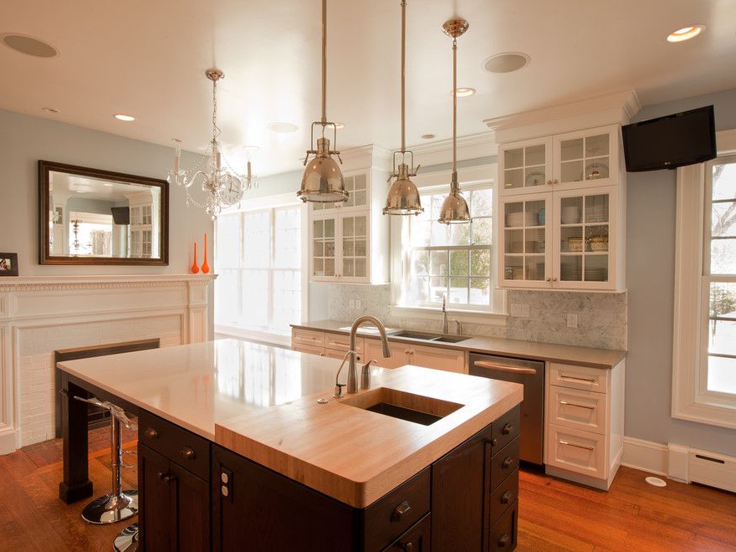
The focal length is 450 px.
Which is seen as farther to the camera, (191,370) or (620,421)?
(620,421)

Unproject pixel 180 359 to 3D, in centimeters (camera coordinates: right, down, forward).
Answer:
(-115, 51, 274)

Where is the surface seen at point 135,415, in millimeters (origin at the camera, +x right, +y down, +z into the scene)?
(-1080, 646, 2074)

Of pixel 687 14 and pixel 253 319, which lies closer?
pixel 687 14

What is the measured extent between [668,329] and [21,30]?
429cm

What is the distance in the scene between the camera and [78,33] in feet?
7.42

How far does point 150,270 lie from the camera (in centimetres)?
439

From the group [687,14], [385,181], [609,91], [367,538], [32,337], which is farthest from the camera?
[385,181]

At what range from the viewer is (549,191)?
10.8 feet

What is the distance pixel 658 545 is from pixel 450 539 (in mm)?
1588

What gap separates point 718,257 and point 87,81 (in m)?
4.33

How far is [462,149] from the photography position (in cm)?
412

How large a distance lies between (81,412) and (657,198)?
13.4ft

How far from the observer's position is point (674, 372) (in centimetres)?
317

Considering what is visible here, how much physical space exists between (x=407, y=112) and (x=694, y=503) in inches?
127

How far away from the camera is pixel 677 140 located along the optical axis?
9.63 feet

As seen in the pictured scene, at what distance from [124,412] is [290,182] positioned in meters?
3.78

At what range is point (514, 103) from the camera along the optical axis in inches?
126

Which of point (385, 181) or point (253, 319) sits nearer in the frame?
point (385, 181)

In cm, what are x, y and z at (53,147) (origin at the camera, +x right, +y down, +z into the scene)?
(-261, -106, 370)

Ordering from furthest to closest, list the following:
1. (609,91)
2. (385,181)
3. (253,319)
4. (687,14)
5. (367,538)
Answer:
(253,319)
(385,181)
(609,91)
(687,14)
(367,538)

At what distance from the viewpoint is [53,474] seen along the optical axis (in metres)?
3.14

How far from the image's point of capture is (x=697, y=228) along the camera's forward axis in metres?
3.07
